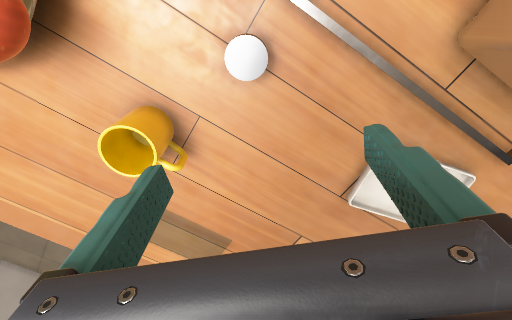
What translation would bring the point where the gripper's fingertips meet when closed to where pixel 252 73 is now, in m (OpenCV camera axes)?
(-0.008, -0.123, 0.233)

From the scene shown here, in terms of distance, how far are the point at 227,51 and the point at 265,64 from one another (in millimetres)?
55

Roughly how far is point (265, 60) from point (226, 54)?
5.4cm

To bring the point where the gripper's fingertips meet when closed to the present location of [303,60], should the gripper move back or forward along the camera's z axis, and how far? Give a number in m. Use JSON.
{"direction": "forward", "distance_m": 0.246}

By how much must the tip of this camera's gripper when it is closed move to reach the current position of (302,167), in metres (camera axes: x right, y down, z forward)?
(0.080, 0.013, 0.334)

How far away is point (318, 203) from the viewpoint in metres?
0.525

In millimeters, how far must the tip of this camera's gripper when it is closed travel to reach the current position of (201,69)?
302

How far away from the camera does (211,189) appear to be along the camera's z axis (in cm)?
51.5

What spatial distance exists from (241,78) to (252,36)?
57 millimetres

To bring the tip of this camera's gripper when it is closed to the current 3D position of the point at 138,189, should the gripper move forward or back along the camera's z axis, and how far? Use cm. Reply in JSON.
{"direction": "back", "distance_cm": 1.9}

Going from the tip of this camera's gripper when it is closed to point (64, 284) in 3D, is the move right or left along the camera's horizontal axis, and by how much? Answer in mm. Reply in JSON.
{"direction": "left", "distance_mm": 52}

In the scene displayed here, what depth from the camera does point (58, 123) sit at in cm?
45.7

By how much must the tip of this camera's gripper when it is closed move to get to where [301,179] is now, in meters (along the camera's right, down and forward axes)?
(0.080, 0.035, 0.347)

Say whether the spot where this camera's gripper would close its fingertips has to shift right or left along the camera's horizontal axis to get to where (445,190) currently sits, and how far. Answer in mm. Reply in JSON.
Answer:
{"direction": "right", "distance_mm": 57}

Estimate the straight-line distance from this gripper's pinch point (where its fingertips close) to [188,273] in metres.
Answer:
0.094

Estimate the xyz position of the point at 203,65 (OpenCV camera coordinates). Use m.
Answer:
(-0.078, -0.140, 0.406)

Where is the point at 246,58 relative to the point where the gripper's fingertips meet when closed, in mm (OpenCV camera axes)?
(-16, -140, 223)

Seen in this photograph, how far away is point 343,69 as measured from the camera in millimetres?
404

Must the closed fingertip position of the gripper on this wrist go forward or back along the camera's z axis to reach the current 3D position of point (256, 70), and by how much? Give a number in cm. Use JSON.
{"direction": "forward", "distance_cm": 23.1}

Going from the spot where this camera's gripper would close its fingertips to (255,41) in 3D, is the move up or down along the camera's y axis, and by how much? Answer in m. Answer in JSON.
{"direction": "up", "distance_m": 0.159}
